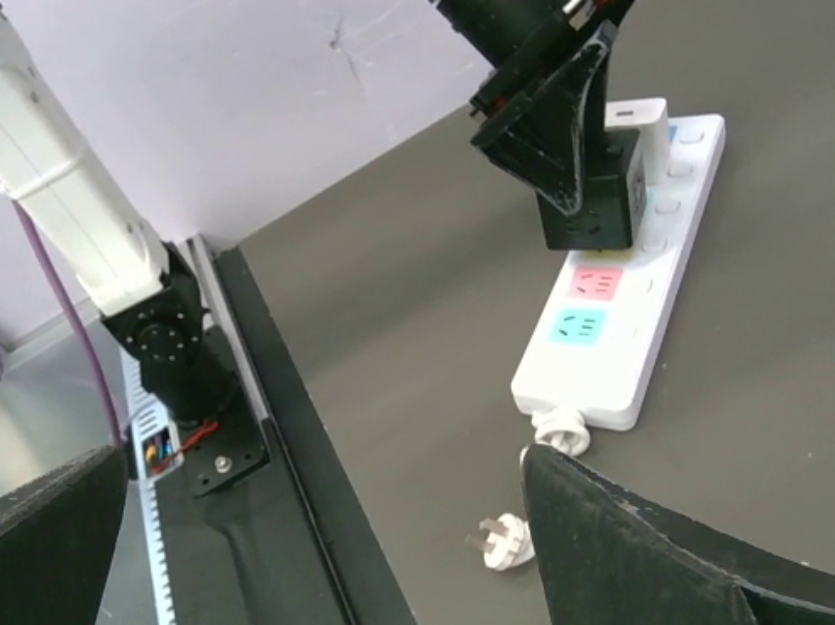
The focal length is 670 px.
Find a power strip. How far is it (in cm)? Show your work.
Pixel: (583, 375)
Edges: (566, 260), (675, 294)
Size in pixels = √((675 - 566)² + (294 - 260)²) = 114 px
True size ≈ 8.0 cm
Distance = focal length · true size / size in pixels = 670 · 8.0 / 114 = 47.0 cm
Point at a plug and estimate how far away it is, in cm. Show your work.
Pixel: (507, 544)
Edges: (494, 520), (507, 569)
Size in pixels = √((507 - 494)² + (569 - 520)²) = 51 px
True size ≈ 2.9 cm
Distance = focal length · true size / size in pixels = 670 · 2.9 / 51 = 38.1 cm
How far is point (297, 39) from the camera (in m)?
0.744
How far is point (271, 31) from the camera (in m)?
0.730
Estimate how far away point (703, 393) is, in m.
0.416
